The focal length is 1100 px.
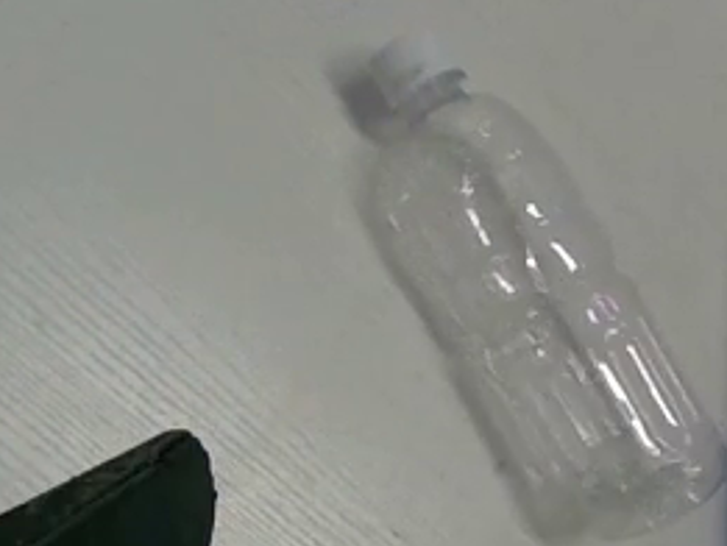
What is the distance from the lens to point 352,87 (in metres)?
0.451

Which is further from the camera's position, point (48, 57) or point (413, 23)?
point (413, 23)

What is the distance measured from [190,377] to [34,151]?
3.65 inches

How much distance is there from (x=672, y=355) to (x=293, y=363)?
17.8 centimetres

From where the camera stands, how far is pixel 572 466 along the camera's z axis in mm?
447

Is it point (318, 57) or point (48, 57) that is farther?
point (318, 57)

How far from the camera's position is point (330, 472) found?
0.408 metres

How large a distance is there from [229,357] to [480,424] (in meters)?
0.103

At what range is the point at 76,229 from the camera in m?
0.397

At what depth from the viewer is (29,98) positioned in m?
0.402

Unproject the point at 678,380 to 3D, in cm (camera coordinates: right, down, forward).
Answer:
(14.1, 4.8, 47.7)

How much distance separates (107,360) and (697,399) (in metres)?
0.256

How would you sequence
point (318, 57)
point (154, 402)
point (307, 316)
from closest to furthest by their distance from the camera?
point (154, 402) → point (307, 316) → point (318, 57)

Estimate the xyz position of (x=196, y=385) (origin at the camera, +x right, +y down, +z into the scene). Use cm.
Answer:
(-5.7, 4.0, 39.8)

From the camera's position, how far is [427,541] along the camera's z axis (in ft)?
1.361

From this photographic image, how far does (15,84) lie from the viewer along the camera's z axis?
402mm

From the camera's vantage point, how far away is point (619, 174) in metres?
0.494

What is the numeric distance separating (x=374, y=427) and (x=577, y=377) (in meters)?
0.096

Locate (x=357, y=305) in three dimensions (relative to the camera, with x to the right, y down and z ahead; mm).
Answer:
(-1, 13, 429)

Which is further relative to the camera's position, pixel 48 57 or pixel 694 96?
pixel 694 96

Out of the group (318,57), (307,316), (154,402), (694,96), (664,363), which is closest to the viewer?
(154,402)

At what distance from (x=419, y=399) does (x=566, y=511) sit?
0.261 ft

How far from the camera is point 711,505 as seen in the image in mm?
470
